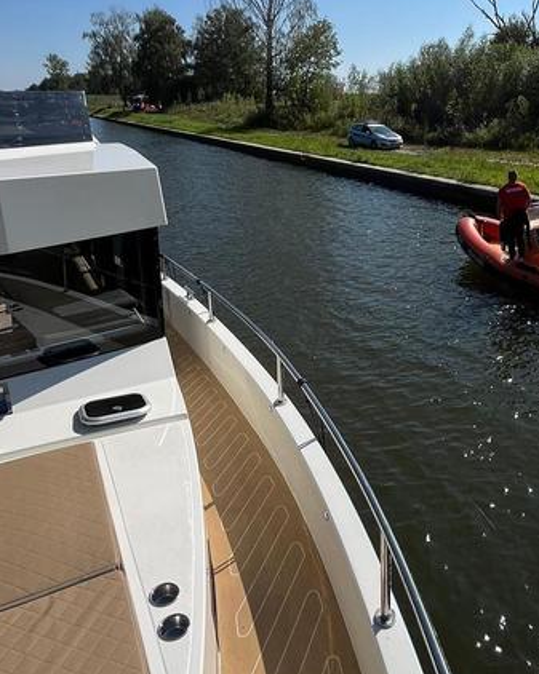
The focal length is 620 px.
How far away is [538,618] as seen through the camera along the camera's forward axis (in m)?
5.00

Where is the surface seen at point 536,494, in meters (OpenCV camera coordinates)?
(2.68, 1.54, 6.16)

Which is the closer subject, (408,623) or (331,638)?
(331,638)

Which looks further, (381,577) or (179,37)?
(179,37)

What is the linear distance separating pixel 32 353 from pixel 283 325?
21.2 ft

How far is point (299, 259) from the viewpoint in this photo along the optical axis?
14092 millimetres

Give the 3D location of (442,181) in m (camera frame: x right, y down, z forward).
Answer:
(5.49, -4.95, 18.46)

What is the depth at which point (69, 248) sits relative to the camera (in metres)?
4.34

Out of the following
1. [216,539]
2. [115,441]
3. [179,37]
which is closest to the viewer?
[115,441]

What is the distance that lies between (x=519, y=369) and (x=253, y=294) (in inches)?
220

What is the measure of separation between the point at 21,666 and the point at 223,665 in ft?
4.79

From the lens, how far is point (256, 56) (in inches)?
1703

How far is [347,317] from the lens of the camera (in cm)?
1061

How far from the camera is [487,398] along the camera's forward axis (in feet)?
25.6

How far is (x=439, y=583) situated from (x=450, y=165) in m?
18.1

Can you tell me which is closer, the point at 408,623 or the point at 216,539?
the point at 216,539

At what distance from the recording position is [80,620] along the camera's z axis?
281cm

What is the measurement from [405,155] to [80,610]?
23934 mm

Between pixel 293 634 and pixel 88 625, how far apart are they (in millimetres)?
1501

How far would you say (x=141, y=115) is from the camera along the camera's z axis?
5964 cm

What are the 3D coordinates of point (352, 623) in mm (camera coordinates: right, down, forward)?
(482, 1500, 3609)

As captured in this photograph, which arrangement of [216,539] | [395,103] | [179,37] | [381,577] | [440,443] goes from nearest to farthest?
[381,577]
[216,539]
[440,443]
[395,103]
[179,37]

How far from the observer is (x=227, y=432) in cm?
573
